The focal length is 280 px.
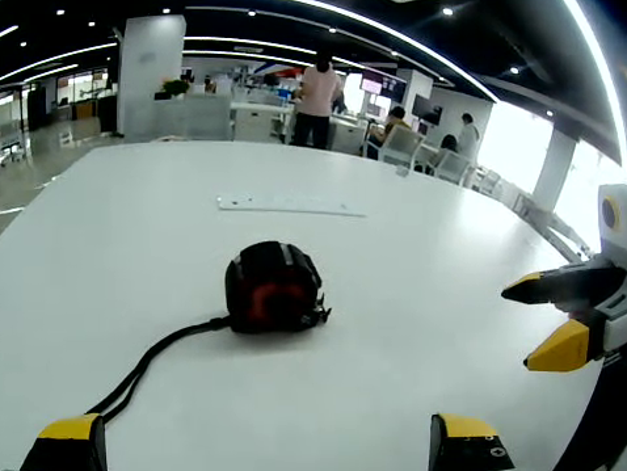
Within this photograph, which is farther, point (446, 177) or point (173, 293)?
point (446, 177)

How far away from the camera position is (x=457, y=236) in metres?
0.660

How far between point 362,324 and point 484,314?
0.248 metres

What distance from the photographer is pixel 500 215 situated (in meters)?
1.172

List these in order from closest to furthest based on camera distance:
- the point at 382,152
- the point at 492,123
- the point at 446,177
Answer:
the point at 382,152, the point at 446,177, the point at 492,123

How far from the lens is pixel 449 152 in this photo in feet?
11.558

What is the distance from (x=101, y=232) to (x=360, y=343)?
397mm

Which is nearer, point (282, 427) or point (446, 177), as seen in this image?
point (282, 427)

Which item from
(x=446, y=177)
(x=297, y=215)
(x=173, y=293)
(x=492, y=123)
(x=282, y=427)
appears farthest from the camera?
(x=492, y=123)

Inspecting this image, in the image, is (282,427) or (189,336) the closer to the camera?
(282,427)

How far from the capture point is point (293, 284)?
0.232m

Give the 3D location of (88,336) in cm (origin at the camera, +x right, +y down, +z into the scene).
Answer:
(-21.7, 8.9, 19.1)

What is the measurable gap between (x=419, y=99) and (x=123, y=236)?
4.963 metres

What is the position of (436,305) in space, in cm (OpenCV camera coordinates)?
(18.3, 9.5, 37.4)

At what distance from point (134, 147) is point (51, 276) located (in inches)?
27.28

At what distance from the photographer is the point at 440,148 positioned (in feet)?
11.995

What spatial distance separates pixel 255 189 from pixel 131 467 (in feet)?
1.762

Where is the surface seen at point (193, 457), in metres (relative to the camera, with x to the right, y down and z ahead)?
(-0.082, 0.155, 0.137)

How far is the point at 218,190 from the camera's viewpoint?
54.0 cm

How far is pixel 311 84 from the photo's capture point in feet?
9.079

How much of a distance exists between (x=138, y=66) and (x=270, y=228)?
5.528 m

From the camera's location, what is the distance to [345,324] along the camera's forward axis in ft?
0.976

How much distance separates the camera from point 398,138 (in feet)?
10.154
